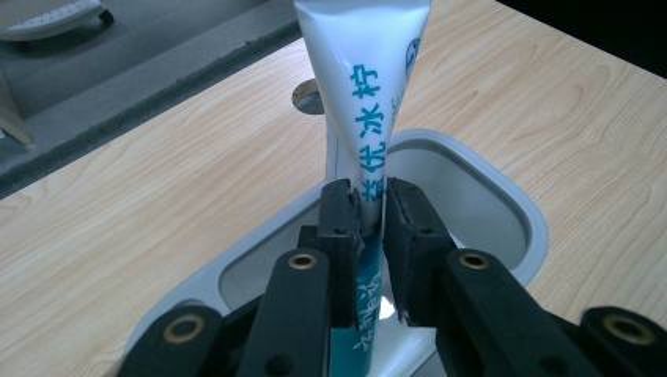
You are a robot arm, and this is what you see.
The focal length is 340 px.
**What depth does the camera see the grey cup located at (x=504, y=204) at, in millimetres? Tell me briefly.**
About 135 millimeters.

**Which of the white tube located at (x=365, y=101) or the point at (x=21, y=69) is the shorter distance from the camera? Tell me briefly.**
The white tube located at (x=365, y=101), I think.

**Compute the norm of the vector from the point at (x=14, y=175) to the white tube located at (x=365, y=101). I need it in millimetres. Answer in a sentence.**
I get 1391 millimeters.

